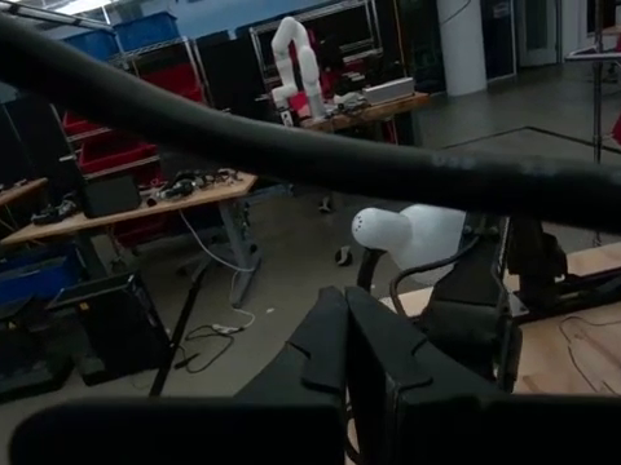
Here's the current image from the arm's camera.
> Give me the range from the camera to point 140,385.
227 cm
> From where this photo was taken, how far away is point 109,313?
223 cm
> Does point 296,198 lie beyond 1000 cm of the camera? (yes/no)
no
